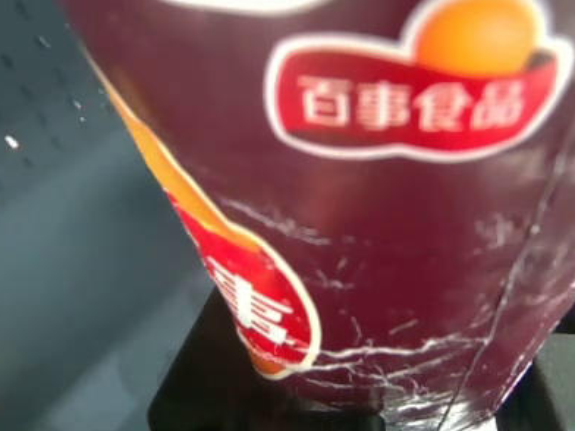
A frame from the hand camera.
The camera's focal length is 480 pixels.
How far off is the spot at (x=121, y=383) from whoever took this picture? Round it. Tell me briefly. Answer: Its depth is about 29 centimeters.
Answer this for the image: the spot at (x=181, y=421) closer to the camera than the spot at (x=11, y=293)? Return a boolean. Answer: True
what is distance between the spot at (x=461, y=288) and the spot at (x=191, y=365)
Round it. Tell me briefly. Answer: Just about 5 centimeters.
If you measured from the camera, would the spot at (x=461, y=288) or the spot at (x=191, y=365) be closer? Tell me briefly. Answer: The closer one is the spot at (x=461, y=288).
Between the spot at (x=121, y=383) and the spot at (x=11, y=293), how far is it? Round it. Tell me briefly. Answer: 10 centimeters or so.
